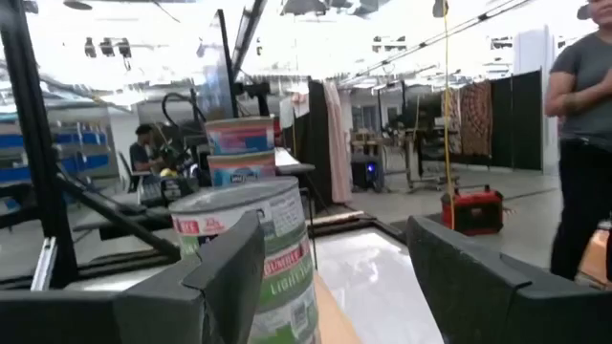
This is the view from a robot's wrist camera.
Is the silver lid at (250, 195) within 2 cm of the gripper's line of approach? No.
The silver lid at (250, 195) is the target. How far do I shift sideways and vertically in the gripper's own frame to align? Left 4.6 cm, down 2.3 cm.
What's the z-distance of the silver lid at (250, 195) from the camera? ~18.7 cm.
